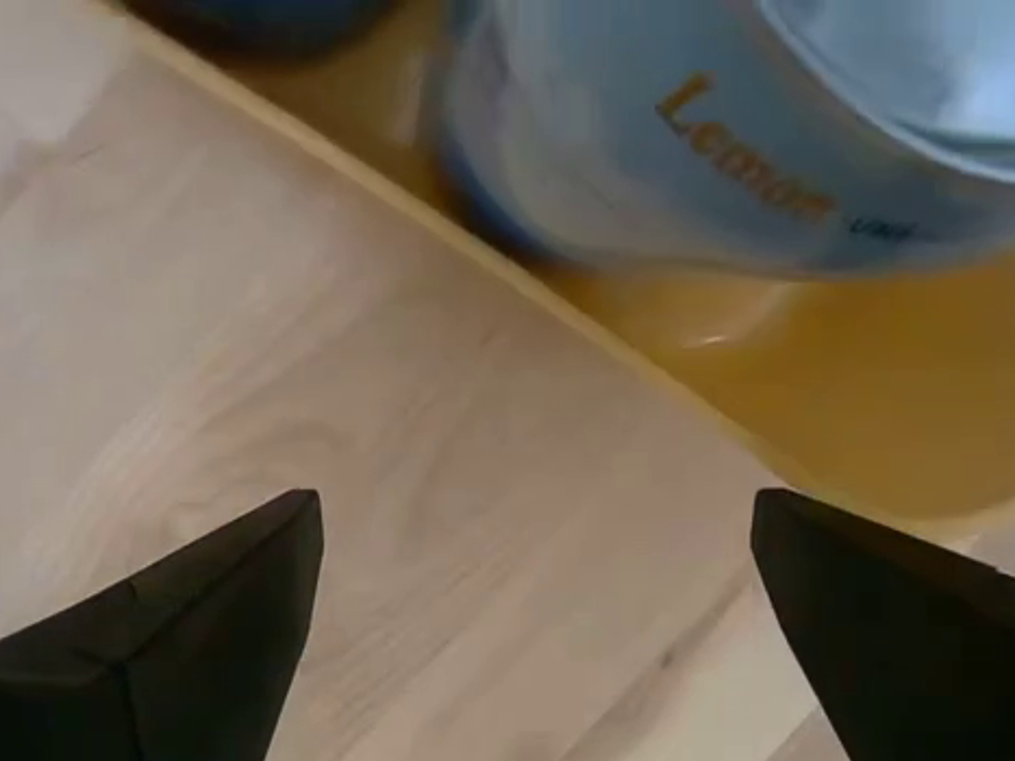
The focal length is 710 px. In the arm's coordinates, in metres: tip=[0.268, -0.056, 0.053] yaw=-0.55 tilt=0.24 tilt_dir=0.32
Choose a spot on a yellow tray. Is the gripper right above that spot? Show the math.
Yellow tray: at (931, 412)
Going straight down, the gripper lands at: (484, 435)
Error right in the image ≈ 0.117 m
Error up in the image ≈ 0.002 m
Image right, in the arm's axes = (cos(yaw), sin(yaw)) = (cos(-0.55), sin(-0.55)) = (0.853, -0.523)
Image up, in the arm's axes = (-sin(yaw), cos(yaw)) = (0.523, 0.853)
Move = error right × image right + error up × image up = 0.117 × (0.853, -0.523) + 0.002 × (0.523, 0.853) = (0.101, -0.059) m
Goal = tip + move = (0.268, -0.056) + (0.101, -0.059) = (0.369, -0.115) m
Distance to move = √(0.101² + (-0.059)²) = 0.117 m
Lined up (within 0.02 m)? 0.117 ≥ 0.02, so no
